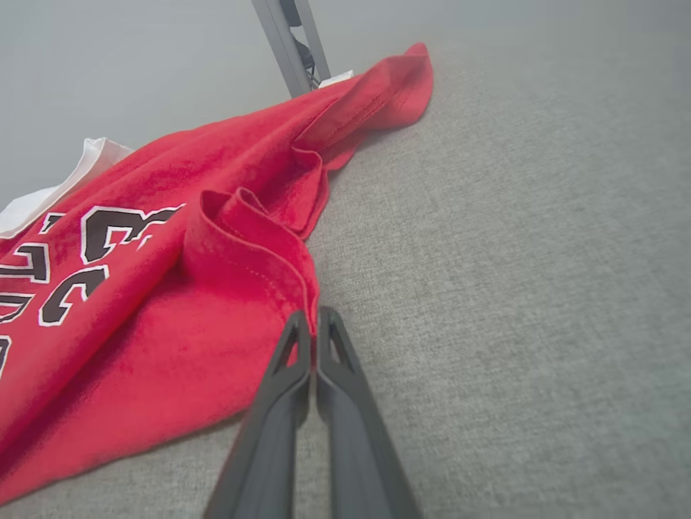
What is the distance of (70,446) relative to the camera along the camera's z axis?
0.366ft

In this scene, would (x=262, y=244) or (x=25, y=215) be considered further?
(x=25, y=215)

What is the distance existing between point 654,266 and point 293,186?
0.448ft

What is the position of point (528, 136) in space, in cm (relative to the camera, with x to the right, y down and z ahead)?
(7.9, -5.3, 16.6)

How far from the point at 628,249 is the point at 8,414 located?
0.712 ft

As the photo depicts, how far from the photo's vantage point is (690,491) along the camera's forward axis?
0.07 meters

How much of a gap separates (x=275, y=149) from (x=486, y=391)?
0.13m

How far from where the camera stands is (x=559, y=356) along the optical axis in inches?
3.81

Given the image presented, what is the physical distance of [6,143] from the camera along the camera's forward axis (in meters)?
0.54

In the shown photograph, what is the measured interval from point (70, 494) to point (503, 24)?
363 mm

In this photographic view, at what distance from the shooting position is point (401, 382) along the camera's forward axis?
0.10m

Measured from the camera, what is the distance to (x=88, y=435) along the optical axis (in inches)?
4.43

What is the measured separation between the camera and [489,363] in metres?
0.10

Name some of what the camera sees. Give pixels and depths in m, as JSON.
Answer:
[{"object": "garment", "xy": [136, 345], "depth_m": 0.130}]

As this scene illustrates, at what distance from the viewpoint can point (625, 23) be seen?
0.22 metres

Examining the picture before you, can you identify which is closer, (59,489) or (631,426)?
(631,426)

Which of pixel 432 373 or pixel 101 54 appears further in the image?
pixel 101 54

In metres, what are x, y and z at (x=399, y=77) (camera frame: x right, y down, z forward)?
(0.029, -0.098, 0.203)
